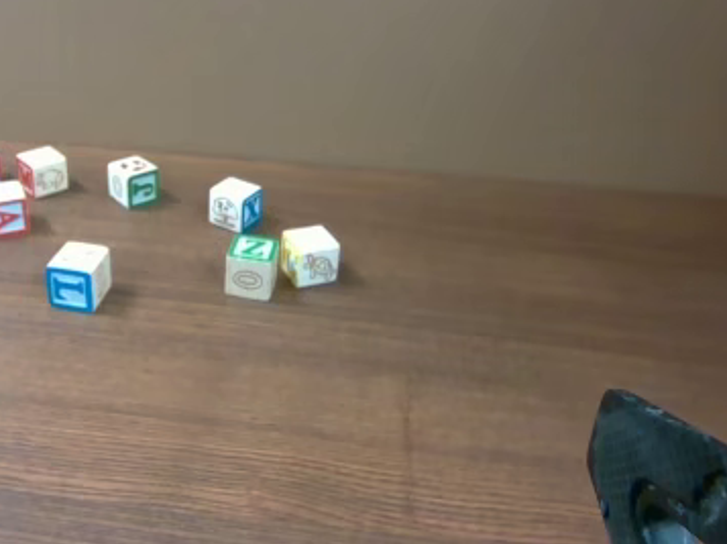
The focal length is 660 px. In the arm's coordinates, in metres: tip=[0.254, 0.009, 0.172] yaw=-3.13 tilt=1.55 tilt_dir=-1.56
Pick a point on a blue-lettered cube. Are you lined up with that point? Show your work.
Blue-lettered cube: at (235, 194)
Where the gripper would land, going straight down: below the image
Gap right in the image ~ -0.021 m
Gap up in the image ~ 0.383 m
Image right, in the arm's axes = (cos(yaw), sin(yaw)) = (cos(-3.13), sin(-3.13)) = (-1.000, -0.012)
Image up, in the arm's axes = (-sin(yaw), cos(yaw)) = (0.012, -1.000)
Move = gap right * image right + gap up * image up = -0.021 * (-1.000, -0.012) + 0.383 * (0.012, -1.000) = (0.026, -0.383) m
Target = tip + move = (0.254, 0.009) + (0.026, -0.383) = (0.280, -0.374) m
Distance to move = sqrt(0.026**2 + (-0.383)**2) = 0.384 m
Lined up (within 0.02 m)? 0.384 >= 0.02, so no
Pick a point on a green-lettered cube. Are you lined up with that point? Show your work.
Green-lettered cube: at (253, 251)
Where the gripper would land, going straight down: below the image
Gap right in the image ~ -0.004 m
Gap up in the image ~ 0.300 m
Image right, in the arm's axes = (cos(yaw), sin(yaw)) = (cos(-3.13), sin(-3.13)) = (-1.000, -0.012)
Image up, in the arm's axes = (-sin(yaw), cos(yaw)) = (0.012, -1.000)
Move = gap right * image right + gap up * image up = -0.004 * (-1.000, -0.012) + 0.300 * (0.012, -1.000) = (0.008, -0.300) m
Target = tip + move = (0.254, 0.009) + (0.008, -0.300) = (0.262, -0.291) m
Distance to move = sqrt(0.008**2 + (-0.300)**2) = 0.300 m
Lined up (within 0.02 m)? 0.300 >= 0.02, so no
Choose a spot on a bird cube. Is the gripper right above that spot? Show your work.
Bird cube: at (78, 274)
Where the gripper would land, going straight down: below the image
Gap right in the image ~ -0.110 m
Gap up in the image ~ 0.268 m
Image right, in the arm's axes = (cos(yaw), sin(yaw)) = (cos(-3.13), sin(-3.13)) = (-1.000, -0.012)
Image up, in the arm's axes = (-sin(yaw), cos(yaw)) = (0.012, -1.000)
Move = gap right * image right + gap up * image up = -0.110 * (-1.000, -0.012) + 0.268 * (0.012, -1.000) = (0.113, -0.267) m
Target = tip + move = (0.254, 0.009) + (0.113, -0.267) = (0.367, -0.258) m
Distance to move = sqrt(0.113**2 + (-0.267)**2) = 0.290 m
Lined up (within 0.02 m)? 0.290 >= 0.02, so no
